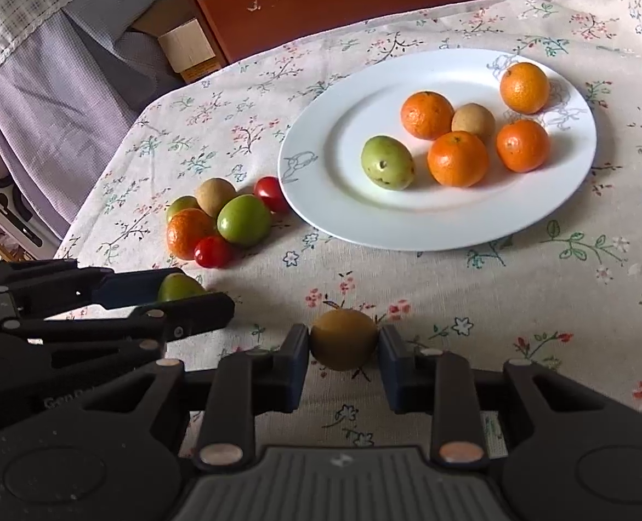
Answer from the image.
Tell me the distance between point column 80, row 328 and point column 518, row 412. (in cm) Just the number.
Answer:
14.1
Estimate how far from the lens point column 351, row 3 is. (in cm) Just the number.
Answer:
36.0
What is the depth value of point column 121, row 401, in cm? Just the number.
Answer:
7.6
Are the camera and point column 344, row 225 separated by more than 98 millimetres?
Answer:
Yep
